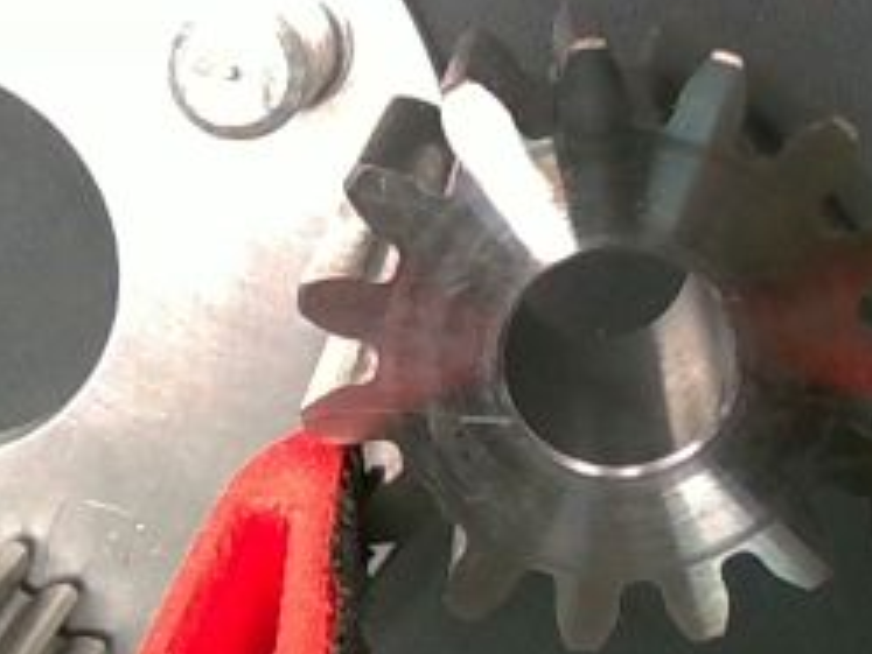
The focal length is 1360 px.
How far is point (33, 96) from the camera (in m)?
0.161
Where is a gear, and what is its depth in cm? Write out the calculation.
Location: (534, 208)
Opposite edges: (456, 606), (749, 92)
Apparent span = sqrt((749 - 456)^2 + (606 - 92)^2) = 592 px
True span ≈ 3.9 cm
Distance = focal length * true span / apparent span = 1360 * 3.9 / 592 = 9.0 cm
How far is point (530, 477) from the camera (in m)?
0.087
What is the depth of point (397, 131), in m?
0.088
